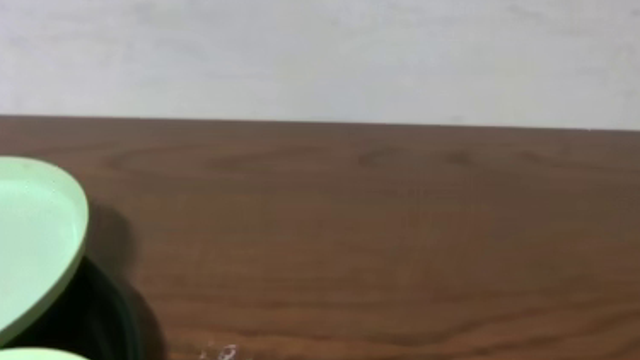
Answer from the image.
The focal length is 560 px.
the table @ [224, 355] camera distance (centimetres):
32.7
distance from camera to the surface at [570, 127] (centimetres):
60.7
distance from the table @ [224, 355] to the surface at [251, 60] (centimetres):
35.3
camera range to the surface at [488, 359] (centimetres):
31.6
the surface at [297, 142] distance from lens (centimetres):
58.3
